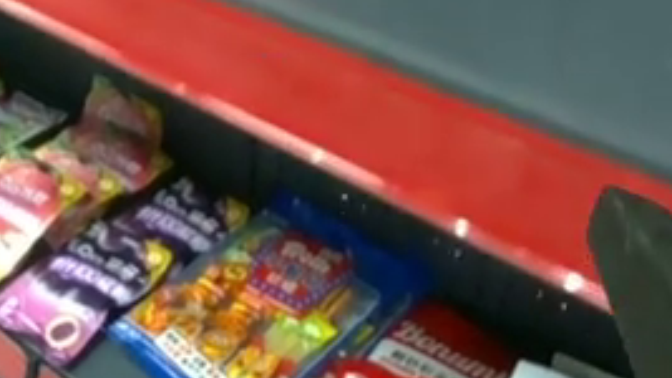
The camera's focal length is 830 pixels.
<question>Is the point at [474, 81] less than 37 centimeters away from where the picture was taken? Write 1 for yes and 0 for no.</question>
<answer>1</answer>
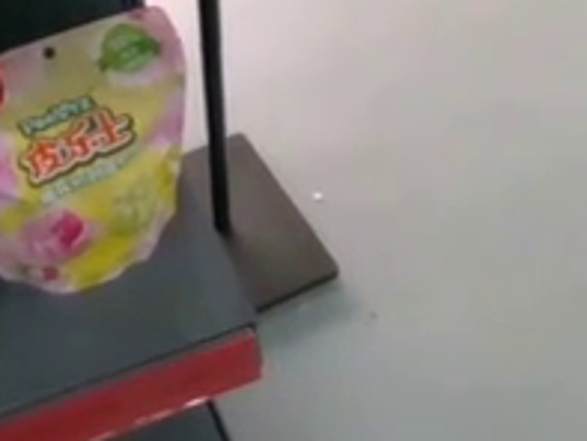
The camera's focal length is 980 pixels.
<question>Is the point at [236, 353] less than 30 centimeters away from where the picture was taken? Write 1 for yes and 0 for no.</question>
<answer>0</answer>
